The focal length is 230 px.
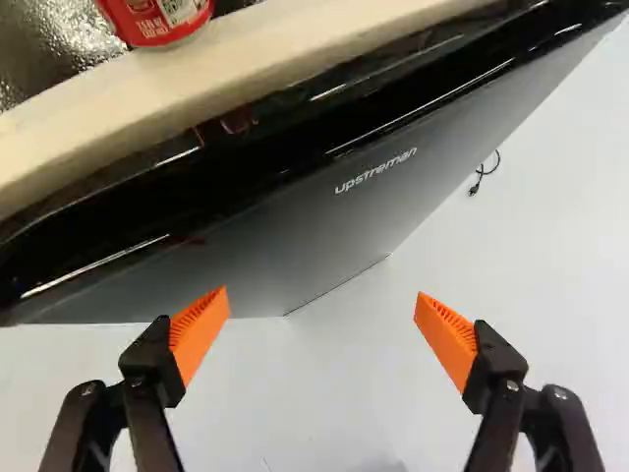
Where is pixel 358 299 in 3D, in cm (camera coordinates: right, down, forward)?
(12.7, 19.5, 87.1)

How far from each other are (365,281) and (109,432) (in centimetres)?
82.8

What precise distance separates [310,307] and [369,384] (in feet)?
1.06

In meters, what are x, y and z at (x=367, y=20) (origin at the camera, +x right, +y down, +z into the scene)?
(0.024, -0.127, 0.130)

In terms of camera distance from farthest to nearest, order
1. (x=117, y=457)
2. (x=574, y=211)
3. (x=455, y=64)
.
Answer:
(x=574, y=211) > (x=117, y=457) > (x=455, y=64)

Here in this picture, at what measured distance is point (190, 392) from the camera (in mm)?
777

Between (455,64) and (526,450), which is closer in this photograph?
(455,64)

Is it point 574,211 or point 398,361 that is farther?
point 574,211

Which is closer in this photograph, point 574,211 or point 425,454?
point 425,454

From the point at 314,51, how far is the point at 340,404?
89.9cm

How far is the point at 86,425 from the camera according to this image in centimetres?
8.8

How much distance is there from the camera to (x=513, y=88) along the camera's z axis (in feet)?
0.59

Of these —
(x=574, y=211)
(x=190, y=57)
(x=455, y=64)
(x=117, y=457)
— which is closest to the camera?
(x=190, y=57)

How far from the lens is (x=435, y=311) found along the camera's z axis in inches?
6.05

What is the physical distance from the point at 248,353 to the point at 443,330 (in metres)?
0.81

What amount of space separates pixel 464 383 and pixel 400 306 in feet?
2.60

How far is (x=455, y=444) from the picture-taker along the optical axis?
73.7 cm

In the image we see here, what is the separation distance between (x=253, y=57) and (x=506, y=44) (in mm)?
167

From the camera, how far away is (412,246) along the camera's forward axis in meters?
0.94

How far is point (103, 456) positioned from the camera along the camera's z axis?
9.3 centimetres

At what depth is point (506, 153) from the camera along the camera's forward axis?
3.462 feet

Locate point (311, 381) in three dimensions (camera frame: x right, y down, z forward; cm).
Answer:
(-4.3, 44.9, 78.6)

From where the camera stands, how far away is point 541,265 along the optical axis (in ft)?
2.99
